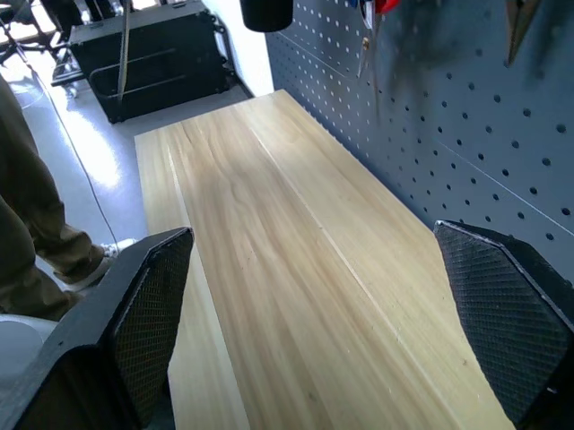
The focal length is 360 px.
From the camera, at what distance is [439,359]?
0.276 meters

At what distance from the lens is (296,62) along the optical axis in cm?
60.0

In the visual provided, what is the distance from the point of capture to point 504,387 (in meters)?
0.073

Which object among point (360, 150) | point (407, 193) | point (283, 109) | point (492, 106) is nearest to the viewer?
point (492, 106)

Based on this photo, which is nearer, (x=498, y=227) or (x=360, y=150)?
(x=498, y=227)

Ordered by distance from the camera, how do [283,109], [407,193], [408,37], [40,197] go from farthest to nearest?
[40,197], [283,109], [407,193], [408,37]

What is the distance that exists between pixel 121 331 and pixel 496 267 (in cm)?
7.5

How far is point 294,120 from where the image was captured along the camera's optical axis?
600mm

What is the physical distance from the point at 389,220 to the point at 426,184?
0.055 meters

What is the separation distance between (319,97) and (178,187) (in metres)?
0.261

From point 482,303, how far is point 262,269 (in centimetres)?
29.6

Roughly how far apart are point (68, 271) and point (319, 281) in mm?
1031

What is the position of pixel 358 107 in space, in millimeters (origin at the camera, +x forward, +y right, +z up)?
(452, 95, 137)

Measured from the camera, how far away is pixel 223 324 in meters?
0.325

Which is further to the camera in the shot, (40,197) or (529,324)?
(40,197)

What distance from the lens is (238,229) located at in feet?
1.368

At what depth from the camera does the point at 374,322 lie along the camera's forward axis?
305mm

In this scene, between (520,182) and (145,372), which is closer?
(145,372)

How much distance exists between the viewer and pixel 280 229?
1.332ft

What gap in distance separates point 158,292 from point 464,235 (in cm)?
7.4

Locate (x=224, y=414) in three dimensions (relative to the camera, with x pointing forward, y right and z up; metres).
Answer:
(0.267, -0.045, -0.152)

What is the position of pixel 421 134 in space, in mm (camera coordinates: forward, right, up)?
(347, 135, 79)

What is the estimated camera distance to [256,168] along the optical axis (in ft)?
1.664
